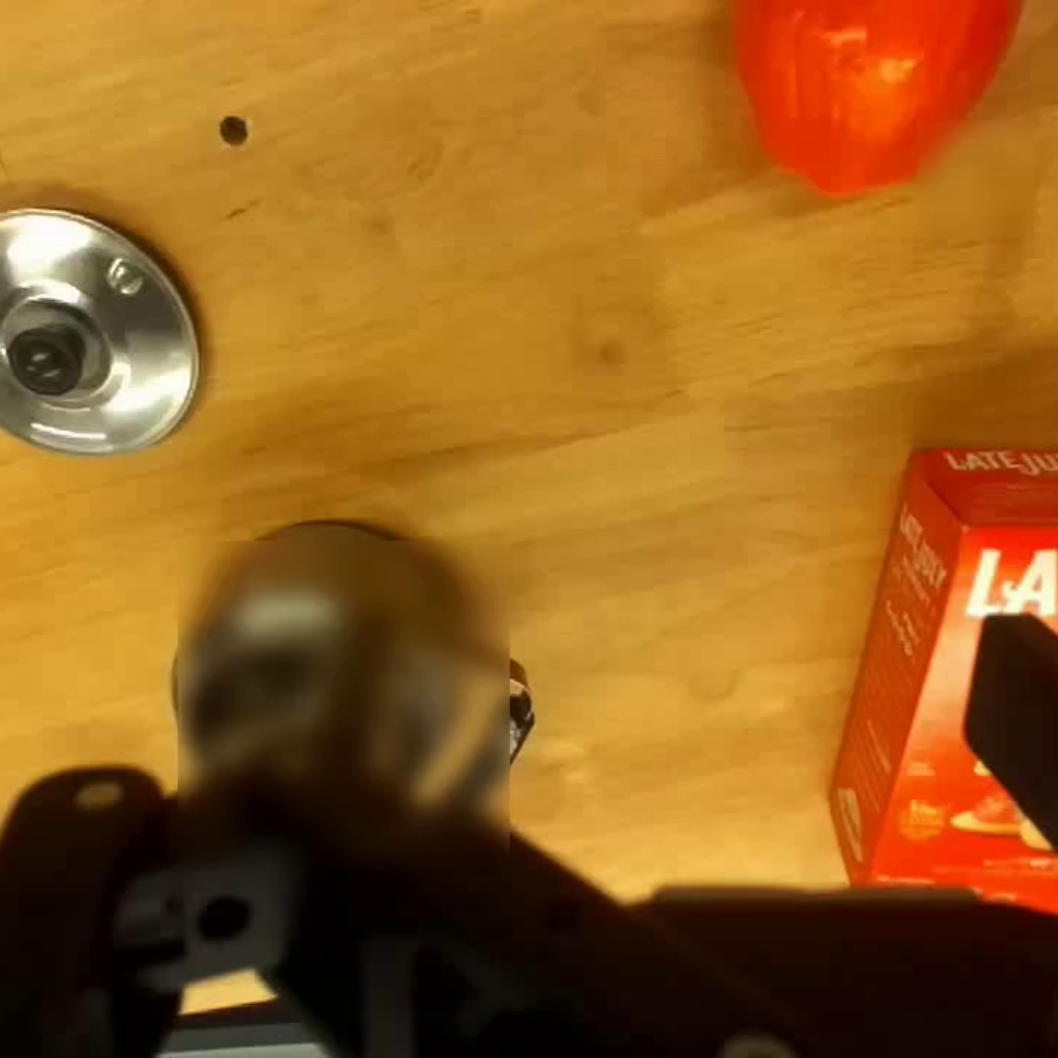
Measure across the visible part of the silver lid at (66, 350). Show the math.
True span ≈ 9.0 cm
Edge pixels: (66, 213), (66, 451)
Span in the image = 451 - 213 = 238 px
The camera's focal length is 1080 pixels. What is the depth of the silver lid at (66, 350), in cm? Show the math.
Depth = focal length * true span / span in the image = 1080 * 9.0 / 238 = 40.8 cm
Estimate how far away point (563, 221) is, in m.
0.373
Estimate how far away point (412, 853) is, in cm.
9.2
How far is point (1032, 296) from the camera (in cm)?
38.5
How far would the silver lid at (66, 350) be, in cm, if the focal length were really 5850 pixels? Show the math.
Depth = focal length * true span / span in the image = 5850 * 9.0 / 238 = 221.2 cm
